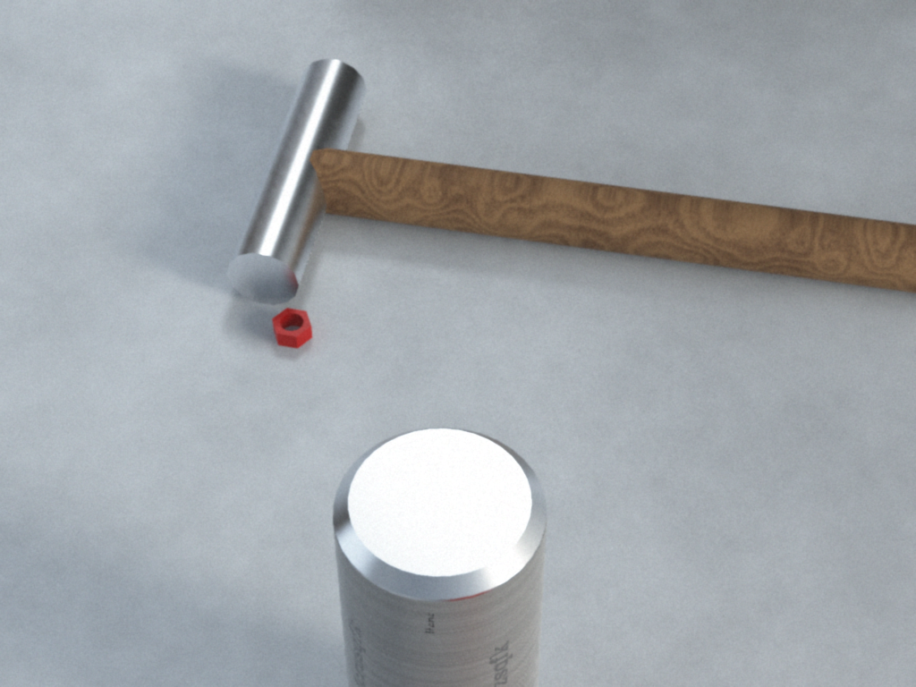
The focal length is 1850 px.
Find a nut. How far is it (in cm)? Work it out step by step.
Position in the image: (291, 320)
Endpoints: (275, 333), (309, 323)
Size in the image = sqrt((309 - 275)^2 + (333 - 323)^2) = 35 px
Real size ≈ 1.3 cm
Distance from the camera = focal length * real size / size in the image = 1850 * 1.3 / 35 = 68.7 cm
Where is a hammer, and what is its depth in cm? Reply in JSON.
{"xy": [527, 209], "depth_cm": 68.5}
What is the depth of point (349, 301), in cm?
68.4
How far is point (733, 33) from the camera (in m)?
0.787
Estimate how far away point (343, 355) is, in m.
0.666
